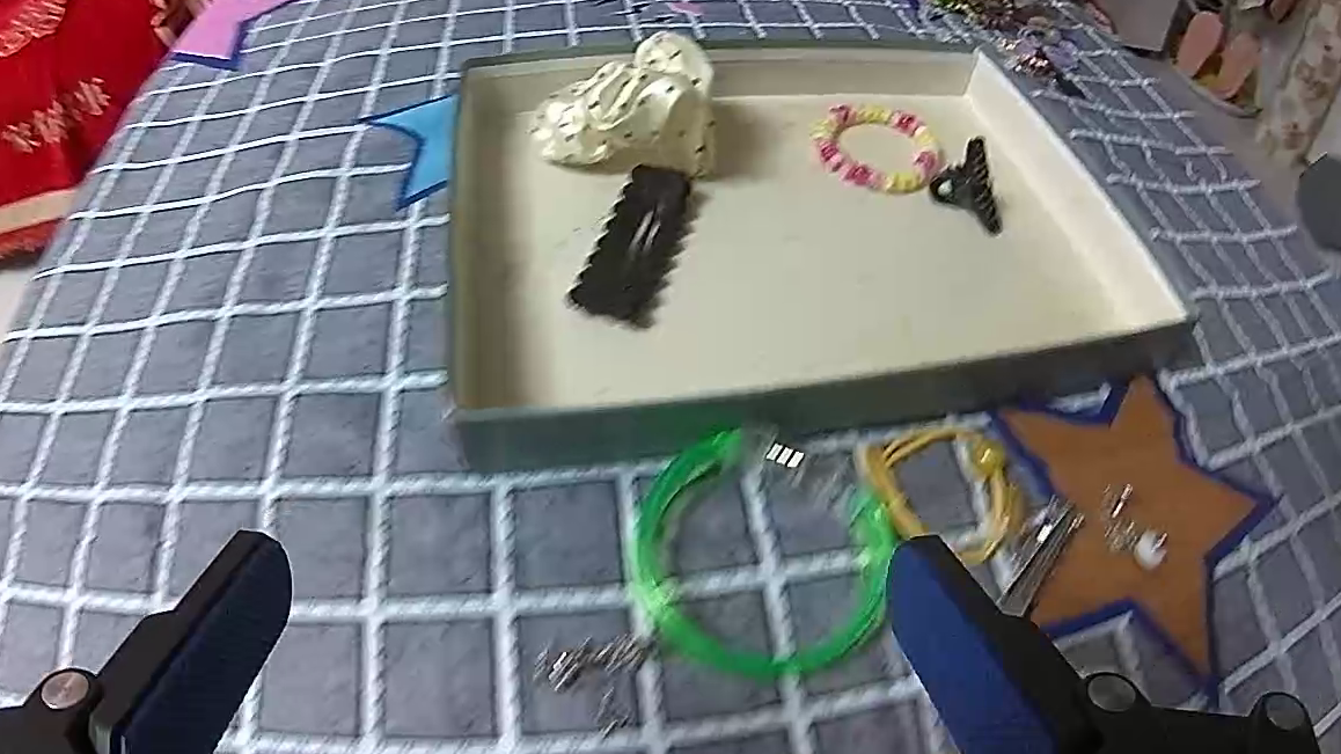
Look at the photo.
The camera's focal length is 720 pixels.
<question>Please work out how wide the black comb clip seen at (624, 275) is. Reply in plain English.</question>
<answer>Somewhere near 0.029 meters.</answer>
<question>Length of the straight line joining the cream-lined tray seen at (818, 300) and the black comb clip seen at (624, 275)? Reply in plain English.</question>
<answer>0.074 meters or so.</answer>
<question>Tell me how far into the scene the cream-lined tray sits, measured from the camera. Reply in plain English.</question>
<answer>It's 0.262 meters away.</answer>
